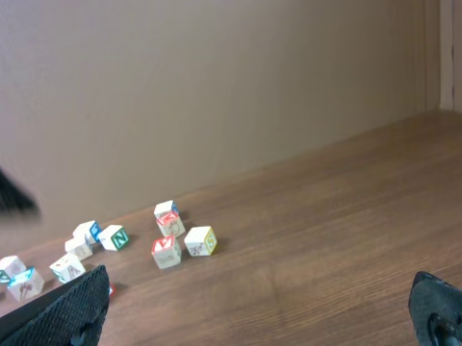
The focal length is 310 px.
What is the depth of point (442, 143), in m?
0.544
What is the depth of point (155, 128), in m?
0.577
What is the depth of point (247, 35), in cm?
55.2
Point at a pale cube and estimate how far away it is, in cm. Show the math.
Pixel: (199, 240)
Edge pixels: (185, 242), (215, 240)
Apparent span = √((215 − 185)² + (242 − 240)²) = 30 px
Actual span ≈ 4.2 cm
Depth = focal length × actual span / apparent span = 310 × 4.2 / 30 = 43.4 cm
